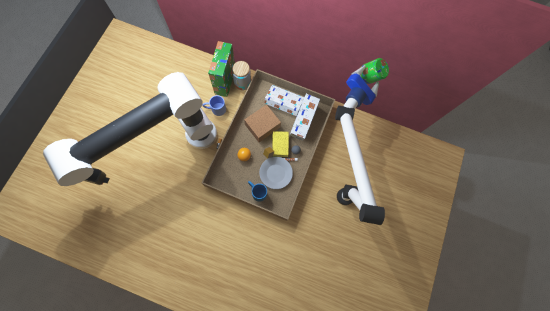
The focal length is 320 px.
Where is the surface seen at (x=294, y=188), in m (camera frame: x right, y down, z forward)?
(0.087, 0.151, 1.447)

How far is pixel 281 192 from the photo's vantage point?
4.728 feet

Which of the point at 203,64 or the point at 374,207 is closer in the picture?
the point at 374,207

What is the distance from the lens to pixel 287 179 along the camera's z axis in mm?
1442

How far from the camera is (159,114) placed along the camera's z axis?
1.075 m

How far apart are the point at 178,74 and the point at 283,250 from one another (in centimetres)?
82.7

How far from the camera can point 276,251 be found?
1373 mm

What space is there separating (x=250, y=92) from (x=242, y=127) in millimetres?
183

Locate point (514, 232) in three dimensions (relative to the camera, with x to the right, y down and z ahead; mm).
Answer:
(1753, 569, 2346)

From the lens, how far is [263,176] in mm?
1443

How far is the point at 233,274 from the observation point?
134.1cm

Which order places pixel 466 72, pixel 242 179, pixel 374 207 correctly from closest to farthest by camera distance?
pixel 374 207
pixel 242 179
pixel 466 72

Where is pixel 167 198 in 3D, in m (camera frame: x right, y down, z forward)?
(-0.475, 0.191, 1.416)

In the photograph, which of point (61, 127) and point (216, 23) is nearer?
point (61, 127)

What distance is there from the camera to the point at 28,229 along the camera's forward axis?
135.9cm

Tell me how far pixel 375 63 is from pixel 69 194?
143.2 cm

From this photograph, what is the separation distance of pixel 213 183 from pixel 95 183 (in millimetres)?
463

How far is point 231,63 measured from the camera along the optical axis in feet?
4.845

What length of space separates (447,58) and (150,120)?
1.366 meters

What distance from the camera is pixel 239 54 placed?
2208 millimetres

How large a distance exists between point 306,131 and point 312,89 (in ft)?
2.972

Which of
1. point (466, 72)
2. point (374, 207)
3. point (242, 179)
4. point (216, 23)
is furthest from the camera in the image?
point (216, 23)

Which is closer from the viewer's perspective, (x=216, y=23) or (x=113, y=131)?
(x=113, y=131)
